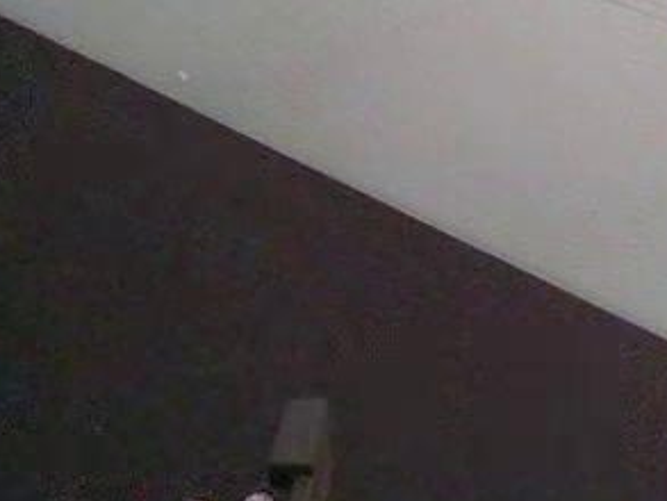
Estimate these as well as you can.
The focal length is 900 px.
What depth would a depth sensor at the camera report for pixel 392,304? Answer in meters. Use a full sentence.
Measured from the camera, pixel 392,304 is 0.390 m away.
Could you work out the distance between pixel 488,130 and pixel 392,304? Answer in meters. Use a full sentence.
The estimated distance from pixel 392,304 to pixel 488,130 is 0.098 m.
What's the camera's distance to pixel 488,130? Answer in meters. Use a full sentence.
Pixel 488,130 appears at a camera distance of 0.422 m.
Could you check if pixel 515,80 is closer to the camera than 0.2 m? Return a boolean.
false
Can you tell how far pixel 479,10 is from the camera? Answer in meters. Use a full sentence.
In this image, the depth of pixel 479,10 is roughly 0.396 m.
